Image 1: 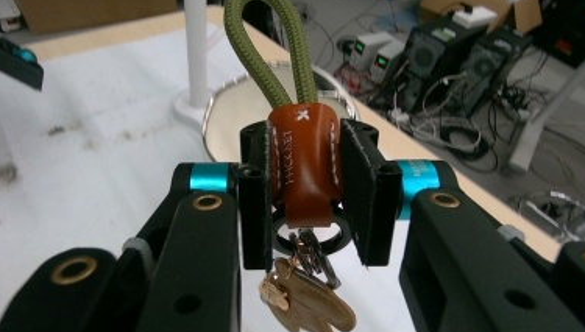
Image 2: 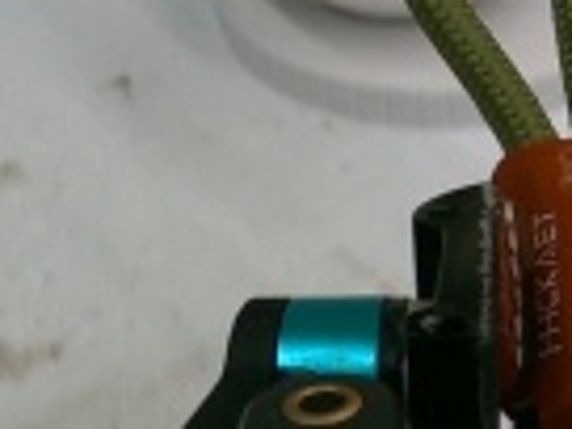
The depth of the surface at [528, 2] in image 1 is two hundred seven centimetres.
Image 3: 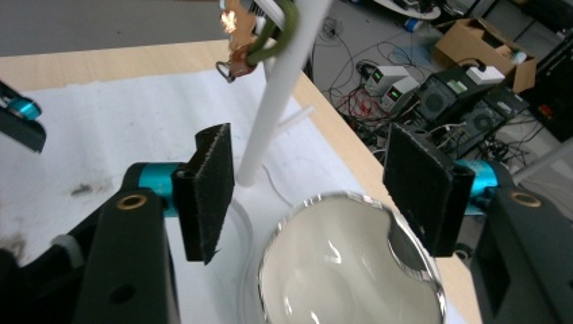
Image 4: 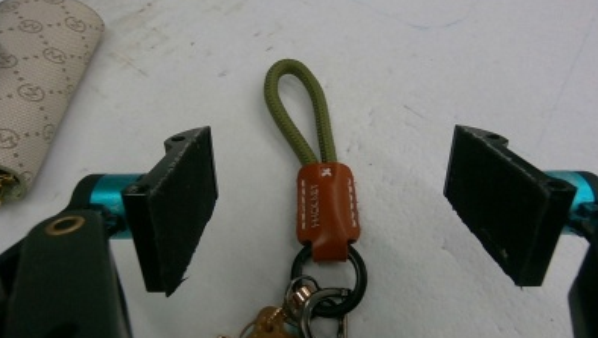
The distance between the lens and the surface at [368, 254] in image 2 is twenty-seven centimetres.
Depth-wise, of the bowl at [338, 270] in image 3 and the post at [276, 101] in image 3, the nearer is the post.
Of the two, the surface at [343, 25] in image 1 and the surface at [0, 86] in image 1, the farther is the surface at [343, 25] in image 1.
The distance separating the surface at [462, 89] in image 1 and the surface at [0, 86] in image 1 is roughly one hundred sixty centimetres.
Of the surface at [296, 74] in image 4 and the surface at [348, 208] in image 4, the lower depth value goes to the surface at [348, 208] in image 4.
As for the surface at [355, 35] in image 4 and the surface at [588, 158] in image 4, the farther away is the surface at [355, 35] in image 4.
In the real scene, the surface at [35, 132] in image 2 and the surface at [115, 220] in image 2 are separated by five centimetres, point to point.
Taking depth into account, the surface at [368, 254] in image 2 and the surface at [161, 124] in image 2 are nine centimetres apart.
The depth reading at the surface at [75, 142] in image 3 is twenty-nine centimetres.
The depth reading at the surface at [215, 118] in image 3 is thirty-seven centimetres.
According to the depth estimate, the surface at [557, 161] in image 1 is one hundred fifty centimetres from the camera.
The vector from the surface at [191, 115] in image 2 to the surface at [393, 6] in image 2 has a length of eight centimetres.
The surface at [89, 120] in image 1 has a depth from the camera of thirty-six centimetres.
